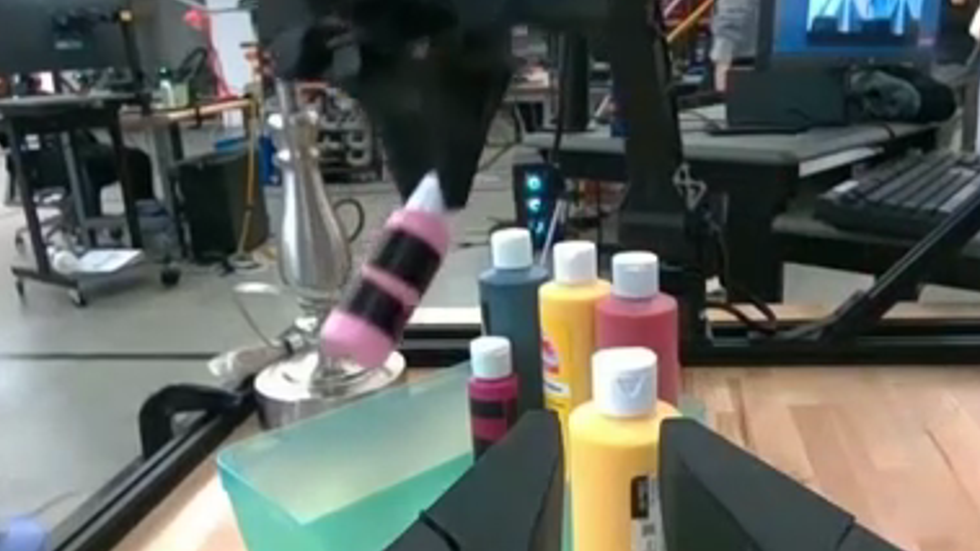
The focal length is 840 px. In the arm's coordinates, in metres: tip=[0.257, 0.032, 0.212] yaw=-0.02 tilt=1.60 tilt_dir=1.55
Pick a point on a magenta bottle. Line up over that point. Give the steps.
Magenta bottle: at (634, 311)
Where the gripper would land: below the picture
Gap right in the picture ≈ 0.041 m
Gap up in the picture ≈ 0.363 m
Picture right, in the arm's axes = (cos(yaw), sin(yaw)) = (cos(-0.02), sin(-0.02)) = (1.000, -0.020)
Picture up, in the arm's axes = (-sin(yaw), cos(yaw)) = (0.020, 1.000)
Move = gap right × picture right + gap up × picture up = 0.041 × (1.000, -0.020) + 0.363 × (0.020, 1.000) = (0.048, 0.362) m
Goal = tip + move = (0.257, 0.032) + (0.048, 0.362) = (0.305, 0.394) m
Distance to move = √(0.048² + 0.362²) = 0.365 m
Already lined up (within 0.02 m)? 0.365 ≥ 0.02, so no
